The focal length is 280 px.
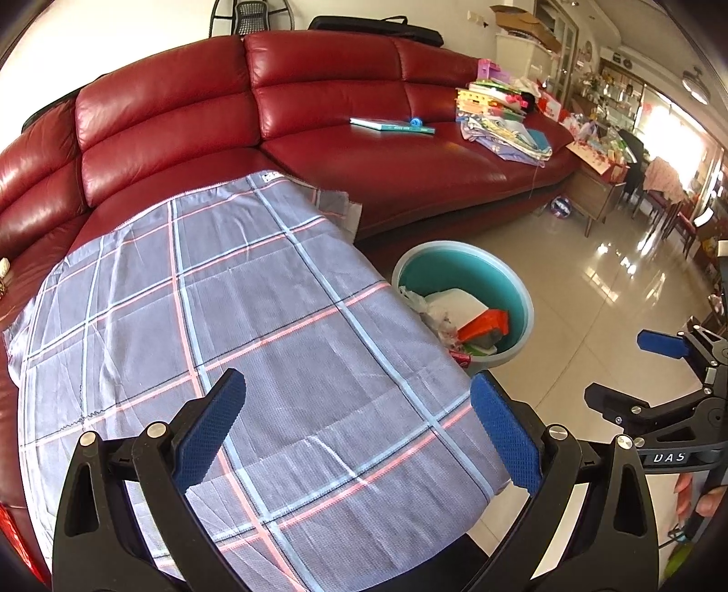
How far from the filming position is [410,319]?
29.4cm

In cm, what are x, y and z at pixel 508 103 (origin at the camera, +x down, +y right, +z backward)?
(-103.6, 82.4, -106.7)

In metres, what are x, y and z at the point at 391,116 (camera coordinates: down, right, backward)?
(-0.815, 0.165, -1.077)

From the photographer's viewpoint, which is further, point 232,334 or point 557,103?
point 557,103

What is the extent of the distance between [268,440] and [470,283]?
443mm

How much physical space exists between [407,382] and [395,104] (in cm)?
127.0

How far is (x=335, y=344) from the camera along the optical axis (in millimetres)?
273

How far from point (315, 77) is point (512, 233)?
121.2cm

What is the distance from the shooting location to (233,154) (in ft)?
2.594

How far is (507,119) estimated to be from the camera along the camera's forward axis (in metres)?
1.097

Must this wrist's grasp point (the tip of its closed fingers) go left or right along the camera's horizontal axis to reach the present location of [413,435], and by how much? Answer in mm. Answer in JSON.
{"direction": "right", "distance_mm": 51}

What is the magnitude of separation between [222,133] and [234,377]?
101.7 centimetres

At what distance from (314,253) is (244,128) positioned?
31.95 inches

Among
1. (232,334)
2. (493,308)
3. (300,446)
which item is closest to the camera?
(300,446)

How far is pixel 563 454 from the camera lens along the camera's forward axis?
0.170 feet

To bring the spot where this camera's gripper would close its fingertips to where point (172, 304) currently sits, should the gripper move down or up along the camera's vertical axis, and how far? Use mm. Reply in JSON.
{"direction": "up", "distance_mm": 25}

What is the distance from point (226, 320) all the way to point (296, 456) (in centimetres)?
16.3

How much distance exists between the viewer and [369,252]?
0.747 m

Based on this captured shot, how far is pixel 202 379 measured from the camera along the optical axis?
23.6cm

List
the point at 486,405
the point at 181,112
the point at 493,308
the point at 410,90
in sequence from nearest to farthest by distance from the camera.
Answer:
the point at 486,405 < the point at 493,308 < the point at 181,112 < the point at 410,90

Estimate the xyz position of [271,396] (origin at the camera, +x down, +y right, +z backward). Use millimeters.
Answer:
(90, -75, -233)

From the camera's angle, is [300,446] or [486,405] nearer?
[486,405]

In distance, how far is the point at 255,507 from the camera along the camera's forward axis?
0.166 metres

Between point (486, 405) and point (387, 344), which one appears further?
point (387, 344)

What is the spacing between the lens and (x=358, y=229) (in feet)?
2.080

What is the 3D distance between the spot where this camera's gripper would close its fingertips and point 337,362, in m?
0.134

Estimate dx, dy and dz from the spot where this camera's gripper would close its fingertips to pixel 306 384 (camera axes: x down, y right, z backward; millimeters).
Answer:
(45, -44, -113)
